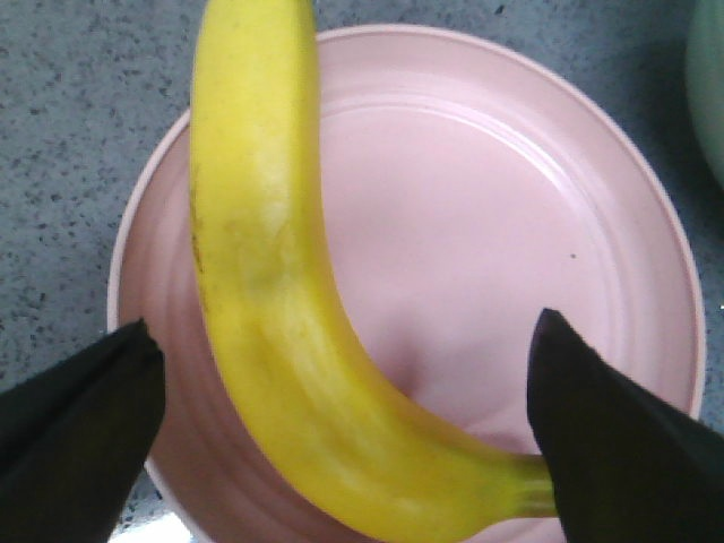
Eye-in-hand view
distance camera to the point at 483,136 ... 0.217 m
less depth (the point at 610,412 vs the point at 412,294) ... the point at 610,412
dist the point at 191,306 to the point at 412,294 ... 0.076 m
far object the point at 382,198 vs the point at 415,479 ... the point at 382,198
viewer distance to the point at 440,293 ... 0.203 m
